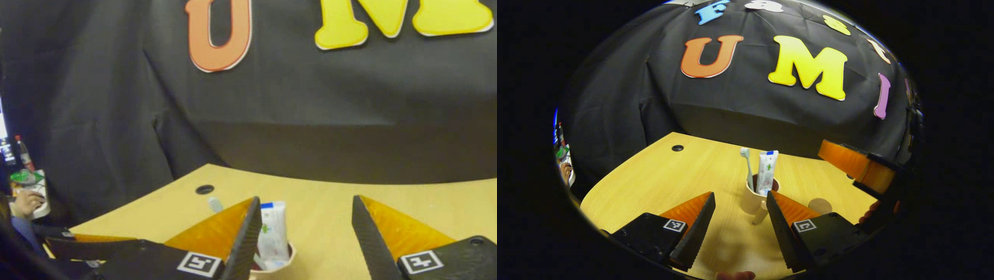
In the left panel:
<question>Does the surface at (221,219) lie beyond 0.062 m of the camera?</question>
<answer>Yes</answer>
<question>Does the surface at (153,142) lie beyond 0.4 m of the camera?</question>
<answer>Yes</answer>
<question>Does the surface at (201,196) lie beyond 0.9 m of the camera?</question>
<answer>No</answer>
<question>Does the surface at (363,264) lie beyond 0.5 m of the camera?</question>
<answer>No</answer>
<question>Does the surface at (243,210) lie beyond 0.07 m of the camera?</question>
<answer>Yes</answer>
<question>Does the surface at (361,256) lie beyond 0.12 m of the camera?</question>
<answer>Yes</answer>
